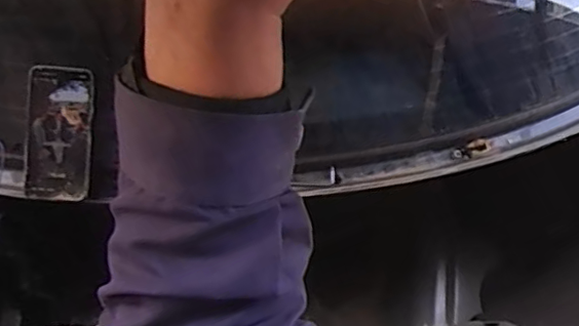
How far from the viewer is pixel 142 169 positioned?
283mm

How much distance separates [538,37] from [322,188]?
37.4 cm

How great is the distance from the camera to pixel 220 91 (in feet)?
0.840

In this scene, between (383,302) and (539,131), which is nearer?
(539,131)

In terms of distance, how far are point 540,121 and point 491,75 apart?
115 millimetres

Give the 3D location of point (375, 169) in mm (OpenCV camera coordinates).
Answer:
(116, 9, 794)

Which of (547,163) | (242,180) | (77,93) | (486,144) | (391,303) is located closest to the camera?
(242,180)

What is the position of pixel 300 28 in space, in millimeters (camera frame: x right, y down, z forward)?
(13, -166, 719)

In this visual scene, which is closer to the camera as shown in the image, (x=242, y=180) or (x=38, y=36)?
(x=242, y=180)

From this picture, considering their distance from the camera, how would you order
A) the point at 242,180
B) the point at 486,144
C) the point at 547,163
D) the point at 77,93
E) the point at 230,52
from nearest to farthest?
1. the point at 230,52
2. the point at 242,180
3. the point at 77,93
4. the point at 486,144
5. the point at 547,163

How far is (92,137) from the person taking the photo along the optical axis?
71.5 cm

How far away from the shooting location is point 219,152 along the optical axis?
0.864ft

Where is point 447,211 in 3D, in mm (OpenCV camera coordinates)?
(386, 119, 1433)

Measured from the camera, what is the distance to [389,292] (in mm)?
1481

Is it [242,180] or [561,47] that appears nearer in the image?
[242,180]

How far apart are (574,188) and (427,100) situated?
0.639 meters

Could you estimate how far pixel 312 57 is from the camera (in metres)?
0.730

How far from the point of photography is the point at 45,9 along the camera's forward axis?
725mm

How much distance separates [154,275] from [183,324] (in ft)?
0.109

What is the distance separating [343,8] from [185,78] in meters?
0.518

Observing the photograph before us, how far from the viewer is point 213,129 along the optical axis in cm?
25.8

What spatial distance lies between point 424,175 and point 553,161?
61.4cm

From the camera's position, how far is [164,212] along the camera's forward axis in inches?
11.13
